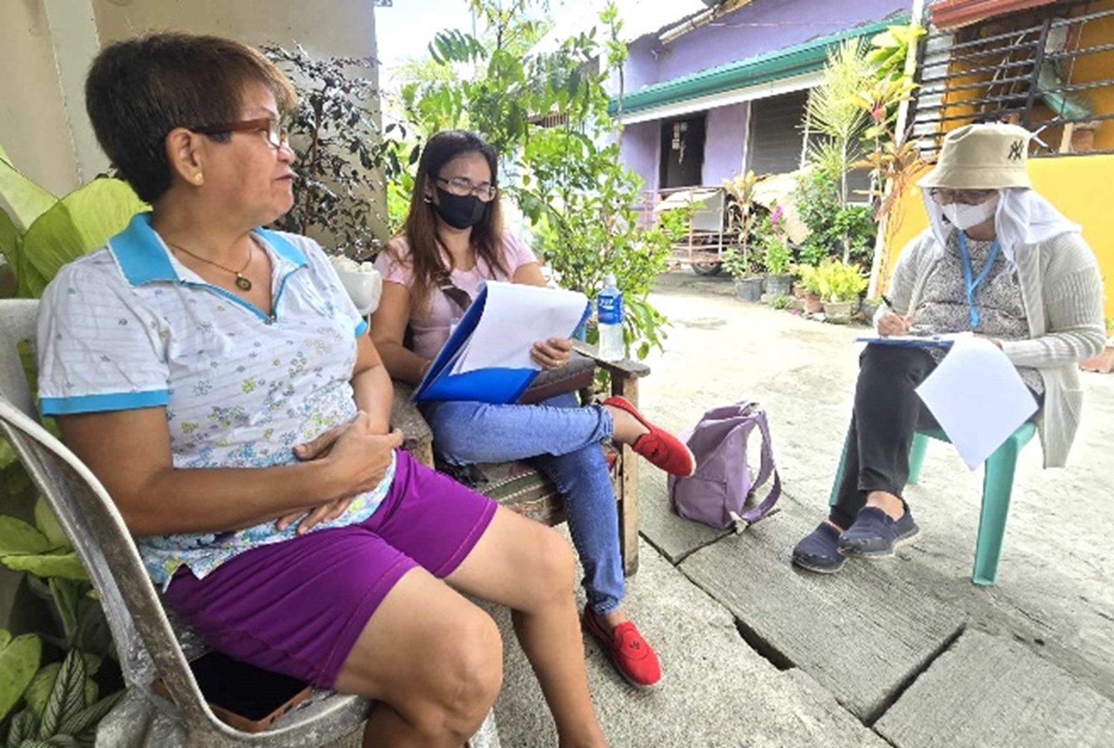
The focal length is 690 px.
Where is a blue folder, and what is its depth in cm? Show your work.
Position in the image: (477, 378)
Opposite edges: (415, 392), (586, 318)
Apparent size = sqrt((586 - 415)^2 + (392 - 318)^2) = 186 px
Physical size ≈ 38.9 cm
Depth = focal length * physical size / apparent size = 690 * 38.9 / 186 = 144.3 cm
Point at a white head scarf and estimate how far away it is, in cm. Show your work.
Position in the image: (1010, 220)
Opposite edges: (928, 217), (1078, 225)
Apparent size = sqrt((1078 - 928)^2 + (225 - 217)^2) = 150 px
Physical size ≈ 36.9 cm
Depth = focal length * physical size / apparent size = 690 * 36.9 / 150 = 169.7 cm
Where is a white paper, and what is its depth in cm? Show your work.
Position in the image: (519, 325)
Opposite edges: (453, 367), (578, 291)
Apparent size = sqrt((578 - 453)^2 + (367 - 291)^2) = 146 px
Physical size ≈ 29.1 cm
Depth = focal length * physical size / apparent size = 690 * 29.1 / 146 = 137.5 cm
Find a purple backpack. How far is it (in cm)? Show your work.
Position in the image: (726, 469)
Opposite edges: (713, 526), (743, 401)
Apparent size = sqrt((743 - 713)^2 + (526 - 401)^2) = 129 px
Physical size ≈ 36.3 cm
Depth = focal length * physical size / apparent size = 690 * 36.3 / 129 = 194.2 cm
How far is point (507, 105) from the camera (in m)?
2.065
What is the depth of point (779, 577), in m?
1.769
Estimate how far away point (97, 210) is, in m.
1.205
